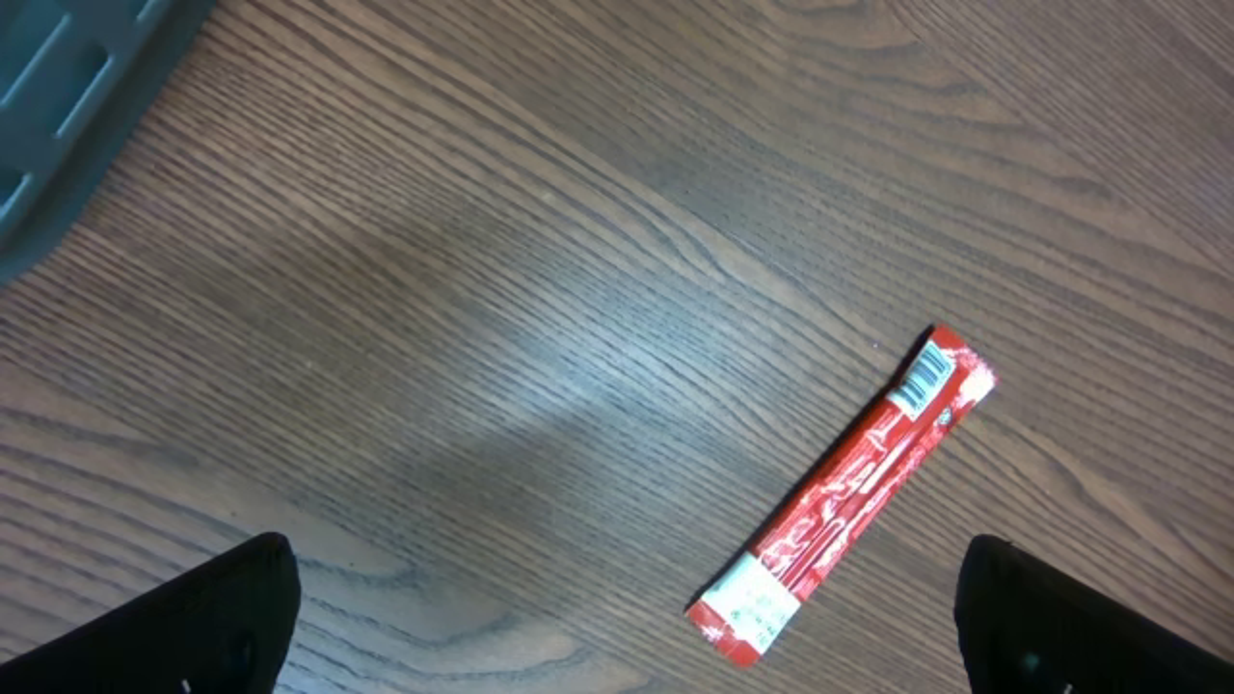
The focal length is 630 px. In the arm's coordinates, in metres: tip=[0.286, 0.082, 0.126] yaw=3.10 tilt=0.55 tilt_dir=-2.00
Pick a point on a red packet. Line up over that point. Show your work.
Red packet: pixel (743, 610)
Where the gripper would land: (532, 459)
Gap right in the picture ≈ 0.078 m
Gap up in the picture ≈ -0.057 m
Picture right, in the arm's axes = (cos(yaw), sin(yaw)) = (cos(3.10), sin(3.10)) = (-0.999, 0.042)
Picture up, in the arm's axes = (-sin(yaw), cos(yaw)) = (-0.042, -0.999)
Move = gap right × picture right + gap up × picture up = 0.078 × (-0.999, 0.042) + (-0.057) × (-0.042, -0.999) = (-0.076, 0.060) m
Target = tip + move = (0.286, 0.082) + (-0.076, 0.060) = (0.210, 0.142) m
Distance to move = √((-0.076)² + 0.060²) = 0.097 m
Lined up before the move (within 0.02 m)? 0.097 ≥ 0.02, so no
